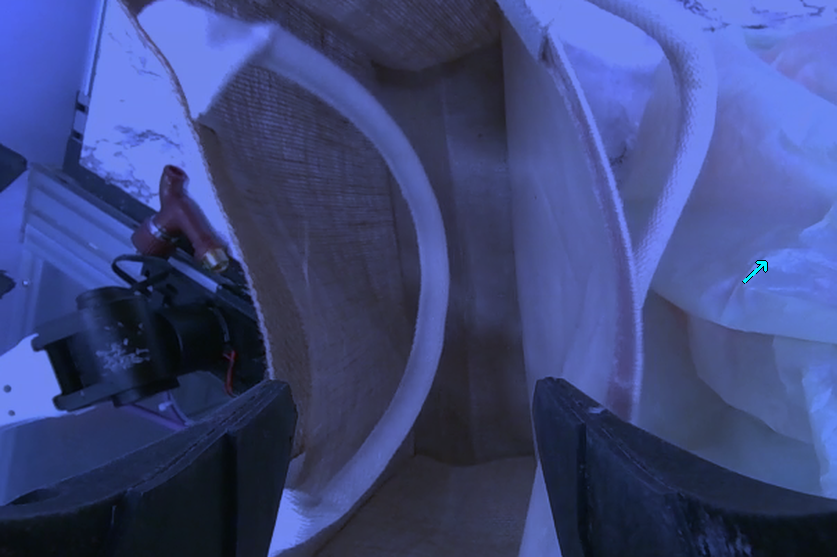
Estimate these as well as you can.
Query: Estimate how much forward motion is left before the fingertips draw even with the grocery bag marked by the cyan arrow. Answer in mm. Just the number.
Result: 74
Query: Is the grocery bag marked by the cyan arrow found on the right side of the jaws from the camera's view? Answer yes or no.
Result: yes
